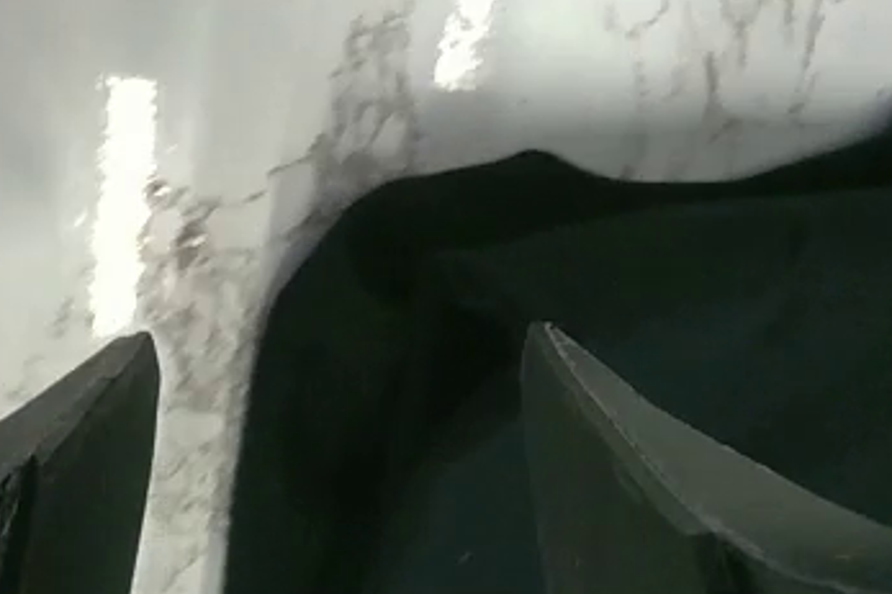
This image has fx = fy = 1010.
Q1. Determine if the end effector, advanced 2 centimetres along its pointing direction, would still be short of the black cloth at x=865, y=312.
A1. yes

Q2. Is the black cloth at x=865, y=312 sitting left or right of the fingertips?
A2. right

